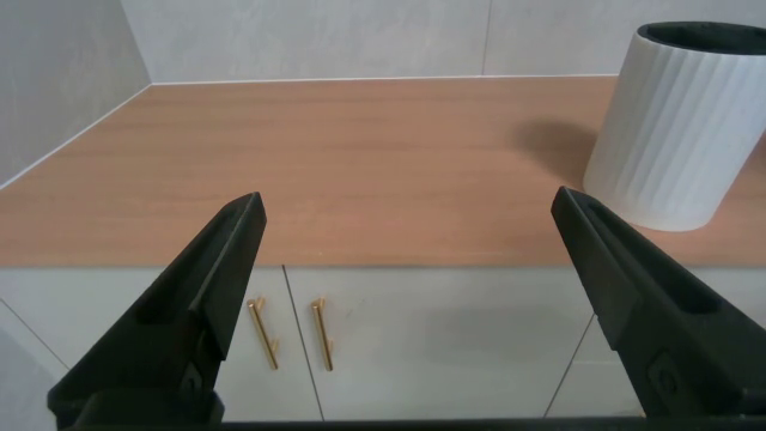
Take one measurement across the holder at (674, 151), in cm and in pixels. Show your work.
Real size: about 23.4 cm
Edges: (648, 227), (719, 23)
Size in the image = sqrt((719 - 648)^2 + (227 - 23)^2) = 216 px
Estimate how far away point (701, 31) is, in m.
0.422
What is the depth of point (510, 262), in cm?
42.7
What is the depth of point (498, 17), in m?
0.811
